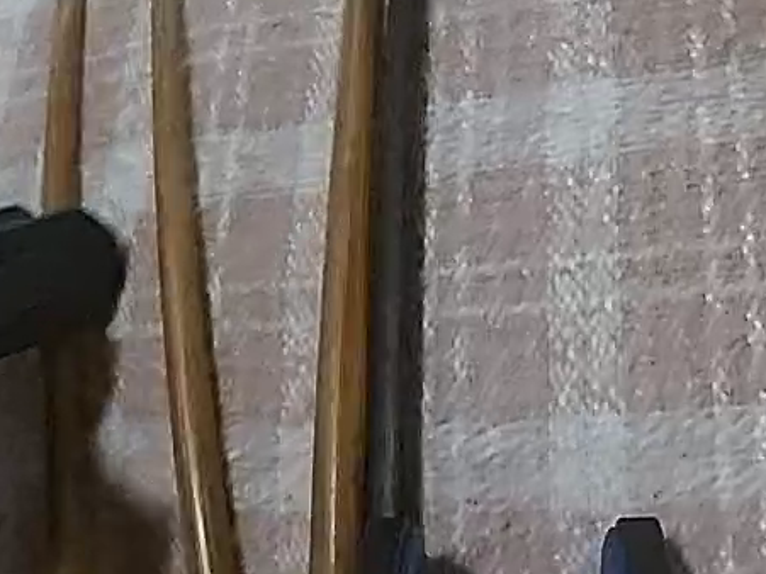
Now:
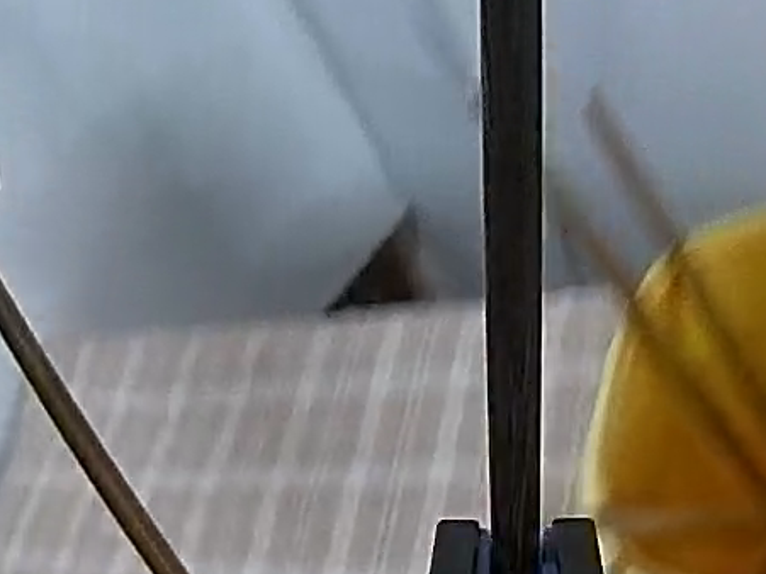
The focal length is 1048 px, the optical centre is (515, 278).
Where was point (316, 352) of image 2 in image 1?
out of view
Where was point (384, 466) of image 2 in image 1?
out of view
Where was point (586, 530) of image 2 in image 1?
on the gripper
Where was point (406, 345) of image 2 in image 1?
out of view
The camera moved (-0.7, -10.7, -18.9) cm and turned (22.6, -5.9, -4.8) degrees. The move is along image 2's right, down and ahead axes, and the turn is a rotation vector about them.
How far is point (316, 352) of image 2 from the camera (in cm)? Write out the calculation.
Same point in image 1: out of view, so can't triangulate
Depth by eye ≈ 49.6 cm
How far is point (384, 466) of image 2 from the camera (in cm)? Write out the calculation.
Same point in image 1: out of view, so can't triangulate
Depth by eye ≈ 43.6 cm
